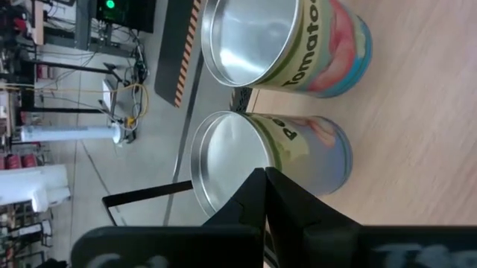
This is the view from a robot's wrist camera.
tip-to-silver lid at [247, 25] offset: Left: 0.007 m, then up: 0.067 m, then forward: 0.041 m.
